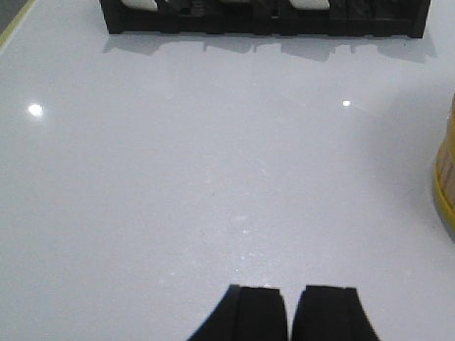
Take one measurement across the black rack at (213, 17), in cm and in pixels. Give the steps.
Real size ≈ 39.9 cm
Edge pixels: (105, 19), (426, 19)
Size in the image = 426 - 105 = 321 px
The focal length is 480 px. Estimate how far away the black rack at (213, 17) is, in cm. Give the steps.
Distance from the camera = focal length × real size / size in the image = 480 × 39.9 / 321 = 59.7 cm
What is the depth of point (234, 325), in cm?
9.8
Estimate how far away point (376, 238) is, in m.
0.40
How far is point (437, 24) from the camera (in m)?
0.64
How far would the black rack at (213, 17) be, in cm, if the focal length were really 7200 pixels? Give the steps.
Distance from the camera = focal length × real size / size in the image = 7200 × 39.9 / 321 = 895.0 cm
